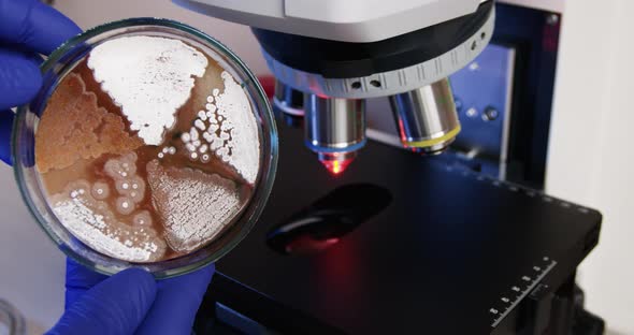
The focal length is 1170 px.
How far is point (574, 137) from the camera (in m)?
0.620
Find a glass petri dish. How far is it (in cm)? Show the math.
Position in the image: (63, 70)
Edge pixels: (14, 134), (276, 158)
Span in the image = sqrt((276 - 14)**2 + (158 - 134)**2) = 263 px
True span ~ 9.4 cm
Distance from the camera = focal length * true span / span in the image = 1170 * 9.4 / 263 = 41.8 cm
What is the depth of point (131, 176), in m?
0.425
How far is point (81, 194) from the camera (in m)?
0.423
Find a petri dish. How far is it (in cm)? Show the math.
Position in the image: (145, 147)
Edge pixels: (14, 141), (276, 156)
Span in the image = sqrt((276 - 14)**2 + (156 - 141)**2) = 262 px
True span ~ 9.6 cm
Distance from the camera = focal length * true span / span in the image = 1170 * 9.6 / 262 = 42.9 cm
